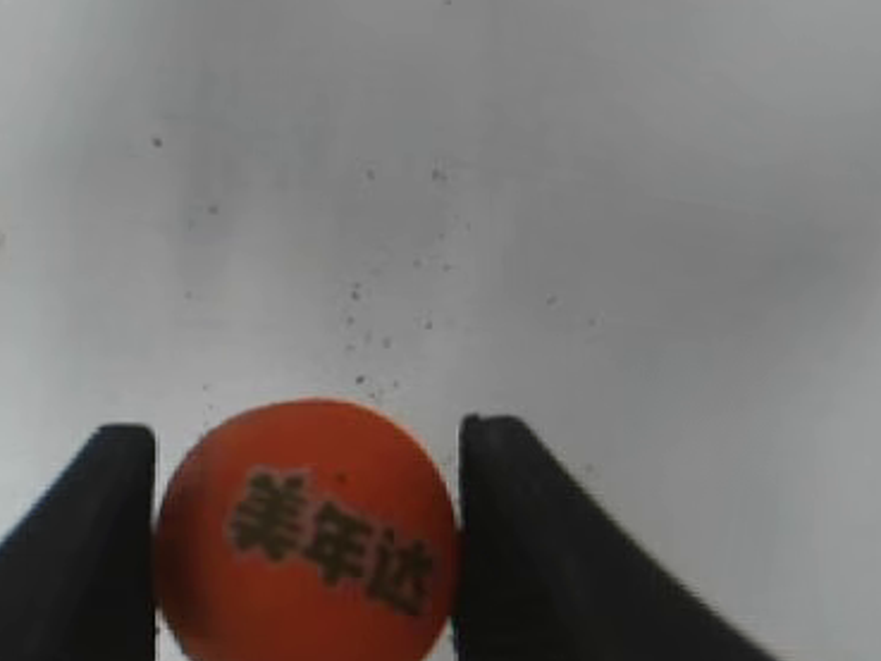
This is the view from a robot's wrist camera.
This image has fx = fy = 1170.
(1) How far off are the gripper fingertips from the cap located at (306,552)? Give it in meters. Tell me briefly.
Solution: My estimate: 0.018 m.
